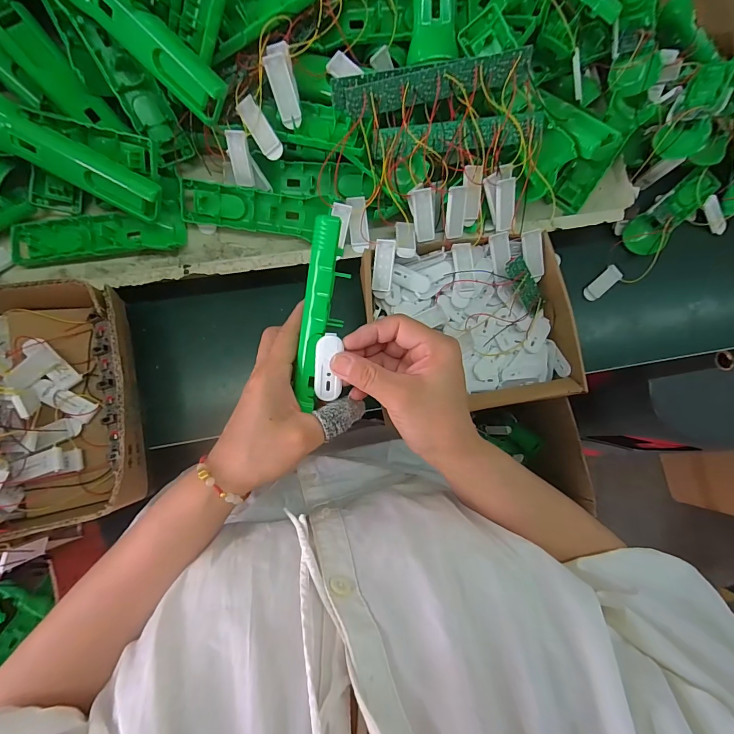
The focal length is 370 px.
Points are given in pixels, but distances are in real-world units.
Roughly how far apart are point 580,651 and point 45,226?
538 millimetres

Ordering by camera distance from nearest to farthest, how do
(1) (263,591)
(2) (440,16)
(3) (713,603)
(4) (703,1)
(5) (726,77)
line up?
1. (1) (263,591)
2. (3) (713,603)
3. (2) (440,16)
4. (5) (726,77)
5. (4) (703,1)

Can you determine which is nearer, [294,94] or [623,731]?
[623,731]

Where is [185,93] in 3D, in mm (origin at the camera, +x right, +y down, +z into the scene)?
(-161, -243, 330)

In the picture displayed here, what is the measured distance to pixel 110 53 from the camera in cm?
34.1

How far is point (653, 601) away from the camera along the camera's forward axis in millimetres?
219

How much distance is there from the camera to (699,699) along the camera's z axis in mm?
157

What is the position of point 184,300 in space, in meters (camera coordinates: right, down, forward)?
(-0.205, -0.074, 0.419)

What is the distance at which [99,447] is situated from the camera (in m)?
0.36

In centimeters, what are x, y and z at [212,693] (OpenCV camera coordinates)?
(-6.9, 14.7, 16.7)

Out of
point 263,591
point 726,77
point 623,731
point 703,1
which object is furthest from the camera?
point 703,1

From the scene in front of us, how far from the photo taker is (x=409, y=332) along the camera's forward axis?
256mm

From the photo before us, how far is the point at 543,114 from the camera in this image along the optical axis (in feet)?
1.16

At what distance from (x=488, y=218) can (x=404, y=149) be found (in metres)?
0.12

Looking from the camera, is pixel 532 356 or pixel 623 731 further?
pixel 532 356

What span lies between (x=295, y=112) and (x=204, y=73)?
79 millimetres

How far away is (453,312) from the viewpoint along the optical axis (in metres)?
0.40

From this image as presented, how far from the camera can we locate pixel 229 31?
33.1 centimetres

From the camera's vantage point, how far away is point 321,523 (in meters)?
0.26

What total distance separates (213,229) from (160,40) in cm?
15.3

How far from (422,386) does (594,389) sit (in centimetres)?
58.8

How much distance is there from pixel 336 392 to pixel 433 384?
7.1 centimetres

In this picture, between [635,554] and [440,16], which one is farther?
[440,16]
